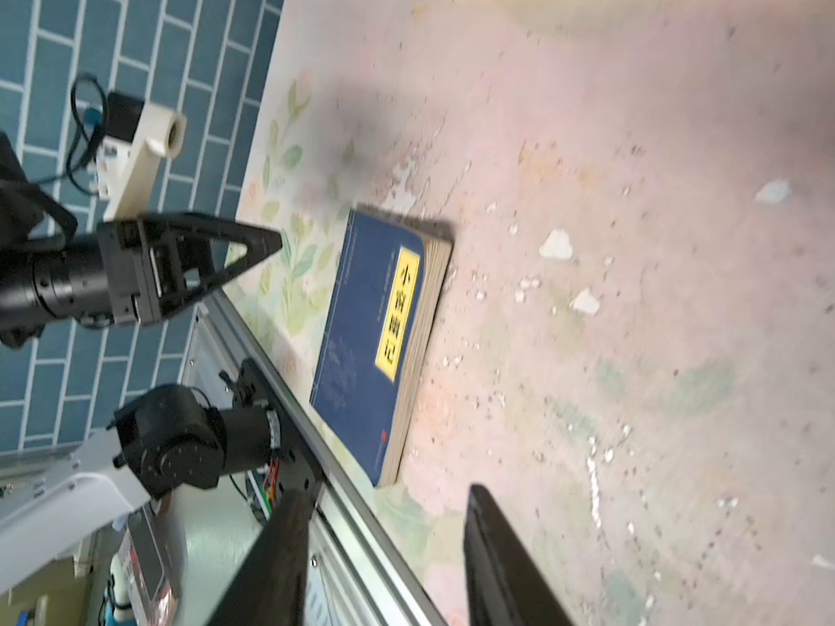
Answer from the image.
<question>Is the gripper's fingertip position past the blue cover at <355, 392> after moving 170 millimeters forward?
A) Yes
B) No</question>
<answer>B</answer>
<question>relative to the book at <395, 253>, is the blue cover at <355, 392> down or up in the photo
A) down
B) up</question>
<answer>A</answer>
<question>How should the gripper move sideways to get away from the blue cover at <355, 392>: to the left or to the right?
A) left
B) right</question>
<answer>B</answer>
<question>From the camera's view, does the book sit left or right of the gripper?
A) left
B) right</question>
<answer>B</answer>
